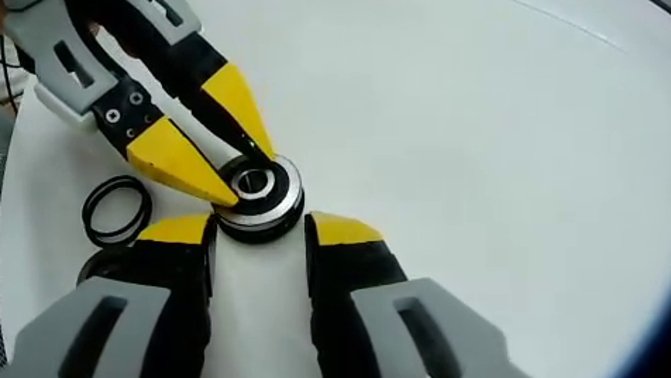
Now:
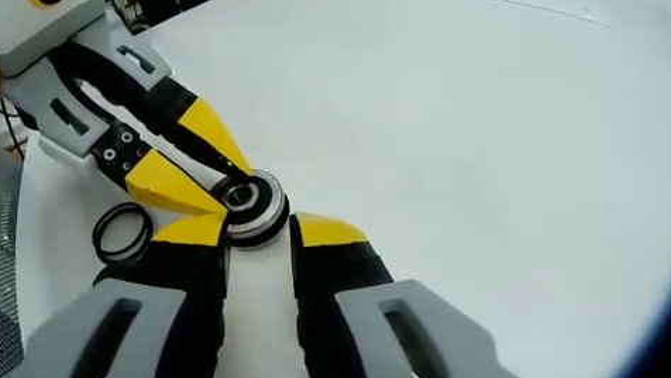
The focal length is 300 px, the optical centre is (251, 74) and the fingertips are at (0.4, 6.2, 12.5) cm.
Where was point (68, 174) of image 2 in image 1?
[64, 132]
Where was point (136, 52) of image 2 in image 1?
[163, 1]
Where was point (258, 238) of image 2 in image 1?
[268, 233]
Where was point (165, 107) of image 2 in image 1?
[189, 68]
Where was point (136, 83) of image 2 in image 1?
[159, 36]
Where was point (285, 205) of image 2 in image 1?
[301, 199]
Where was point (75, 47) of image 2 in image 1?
out of view
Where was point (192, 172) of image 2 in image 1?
[203, 148]
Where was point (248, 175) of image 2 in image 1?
[270, 160]
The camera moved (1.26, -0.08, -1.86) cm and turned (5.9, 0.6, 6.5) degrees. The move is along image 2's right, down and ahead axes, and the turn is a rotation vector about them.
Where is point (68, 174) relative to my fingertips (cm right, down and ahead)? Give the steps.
Same point in image 1: (64, 132)
Lens distortion: too large to triangulate
Depth by eye ≈ 22.4 cm
Right of the camera ≈ -16.6 cm
Down from the camera ≈ 9.0 cm
From the fingertips = (right, down, depth) − fingertips = (-16.6, 9.0, 22.4) − (0.4, 6.2, 12.5) = (-17.0, 2.8, 9.9) cm
Is that point where the fingertips would close? no
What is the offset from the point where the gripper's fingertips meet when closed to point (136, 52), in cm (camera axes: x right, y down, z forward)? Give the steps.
Same point in image 1: (163, 1)
Lens distortion: too large to triangulate
Depth by eye ≈ 15.7 cm
Right of the camera ≈ -6.4 cm
Down from the camera ≈ -1.2 cm
From the fingertips = (right, down, depth) − fingertips = (-6.4, -1.2, 15.7) − (0.4, 6.2, 12.5) = (-6.8, -7.4, 3.2) cm
Is that point where the fingertips would close? no
